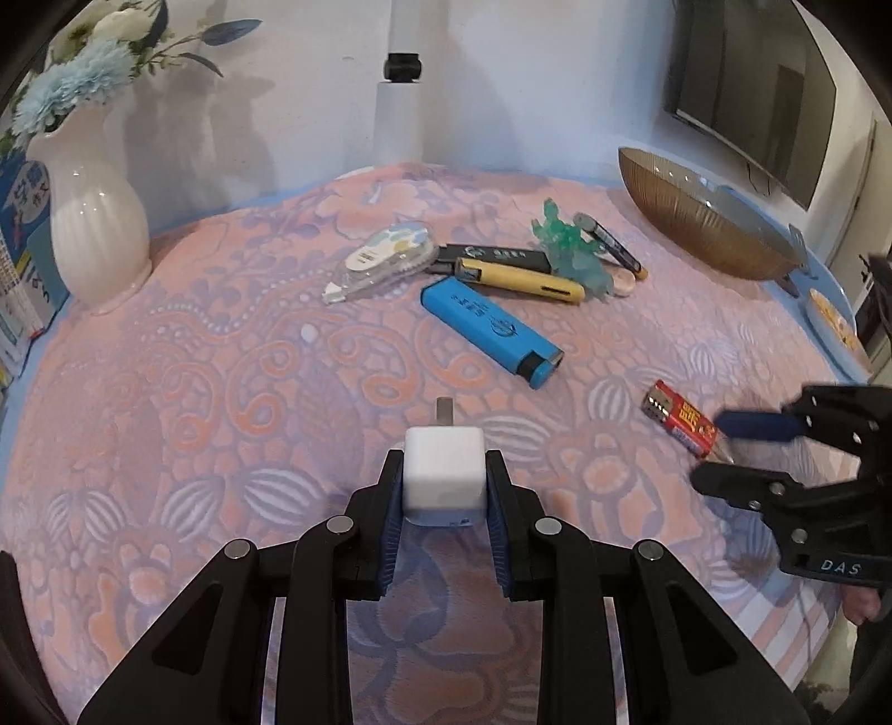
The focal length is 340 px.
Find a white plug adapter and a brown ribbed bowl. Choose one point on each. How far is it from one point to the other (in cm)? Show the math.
White plug adapter: pixel (444, 462), depth ≈ 10.3 cm
Brown ribbed bowl: pixel (701, 217), depth ≈ 21.8 cm
Offset in the image plane ≈ 28.5 cm
Depth offset = 21.8 − 10.3 = 11.5 cm
Distance = √(offset in the image plane² + depth offset²) = √(28.5² + 11.5²) = 30.7 cm
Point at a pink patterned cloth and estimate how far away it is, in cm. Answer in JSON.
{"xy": [205, 414], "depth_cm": 13.1}
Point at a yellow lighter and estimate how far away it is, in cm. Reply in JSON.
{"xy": [469, 270], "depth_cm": 18.5}
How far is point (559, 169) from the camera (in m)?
0.42
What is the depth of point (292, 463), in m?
0.12
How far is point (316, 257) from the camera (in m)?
0.21
